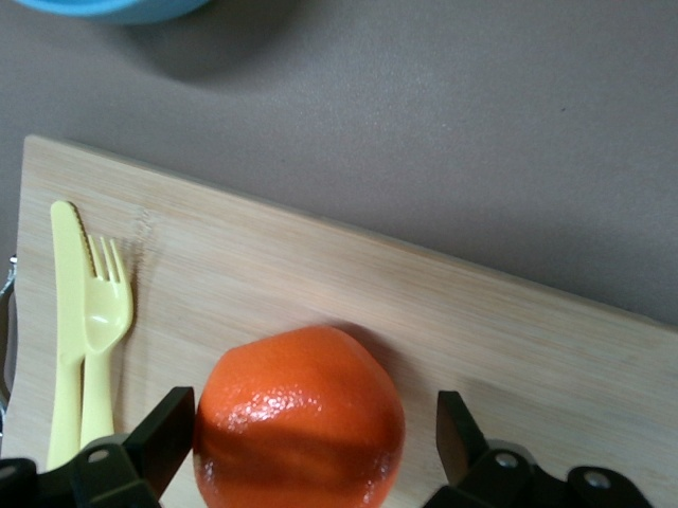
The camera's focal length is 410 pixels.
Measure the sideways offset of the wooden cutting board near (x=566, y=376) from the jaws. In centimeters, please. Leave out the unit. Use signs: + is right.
9.8
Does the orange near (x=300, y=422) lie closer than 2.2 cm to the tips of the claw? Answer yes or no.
No.
